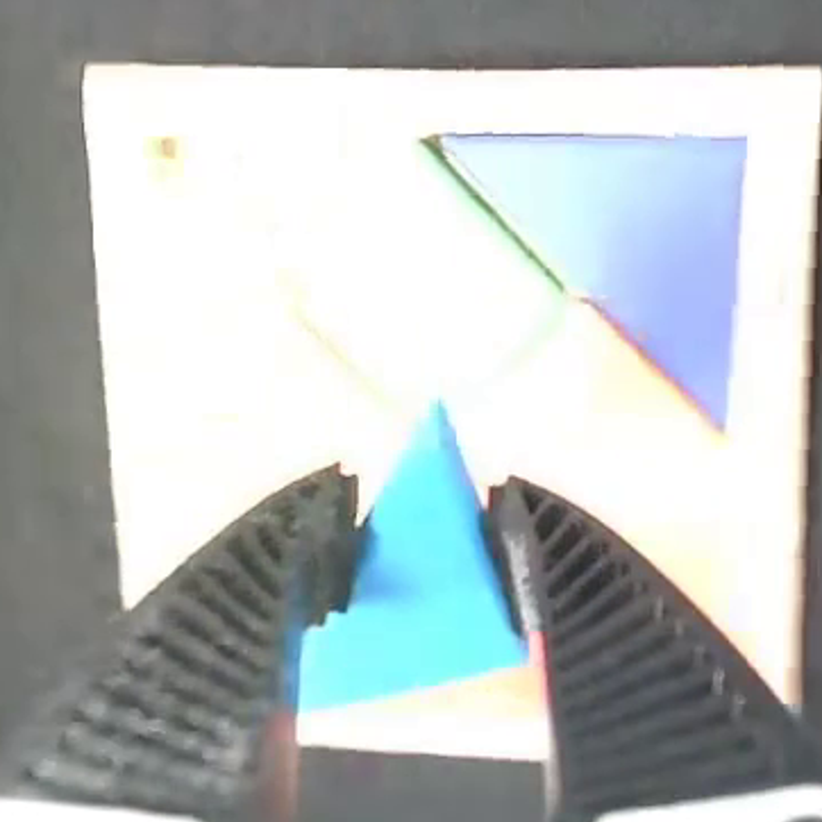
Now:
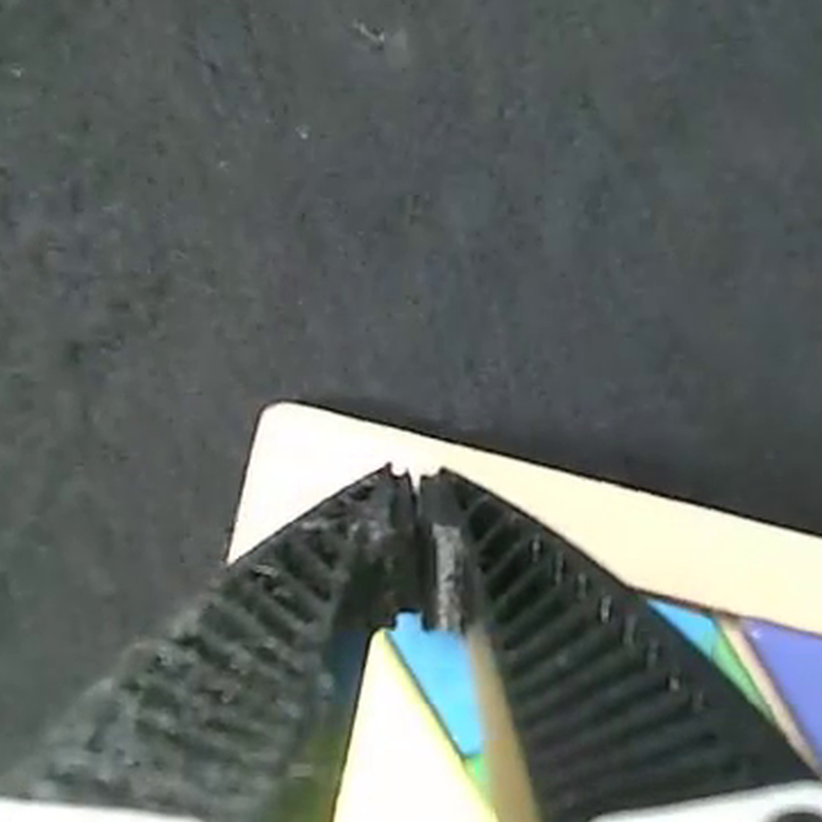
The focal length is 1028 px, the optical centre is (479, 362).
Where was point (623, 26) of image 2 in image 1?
out of view
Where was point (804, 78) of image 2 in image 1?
out of view
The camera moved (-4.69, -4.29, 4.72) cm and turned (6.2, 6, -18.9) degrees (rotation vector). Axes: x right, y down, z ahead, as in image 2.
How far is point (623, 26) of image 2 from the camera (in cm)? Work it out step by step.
In image 1: out of view, so can't triangulate
Depth by eye ≈ 13.4 cm
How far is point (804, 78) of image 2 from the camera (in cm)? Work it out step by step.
In image 1: out of view, so can't triangulate
Depth by eye ≈ 13.3 cm
